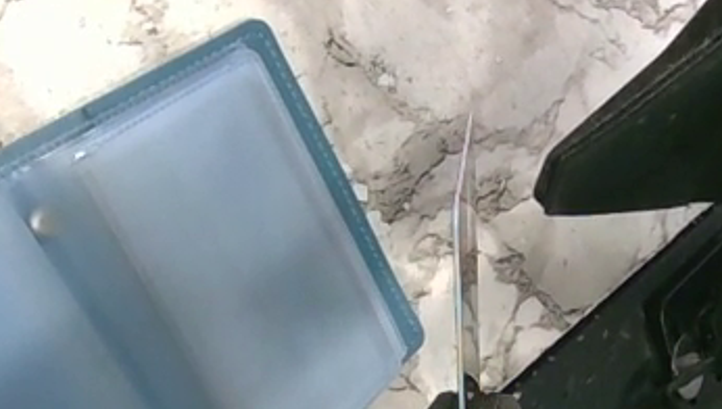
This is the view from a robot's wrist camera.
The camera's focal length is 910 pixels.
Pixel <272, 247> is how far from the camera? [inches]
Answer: 9.1 in
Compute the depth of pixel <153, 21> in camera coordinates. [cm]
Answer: 23.0 cm
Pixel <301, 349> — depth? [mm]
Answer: 234 mm
